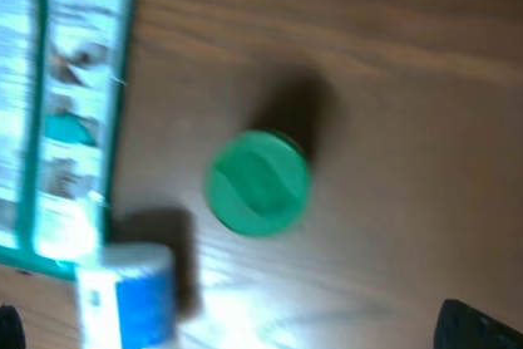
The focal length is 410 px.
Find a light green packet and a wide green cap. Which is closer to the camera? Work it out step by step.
Light green packet: pixel (54, 10), depth: about 32.9 cm
Wide green cap: pixel (257, 178), depth: about 25.0 cm
Depths: 25.0 < 32.9
Answer: wide green cap
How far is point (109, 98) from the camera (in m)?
0.33
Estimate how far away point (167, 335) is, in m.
0.32
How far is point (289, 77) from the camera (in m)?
0.32
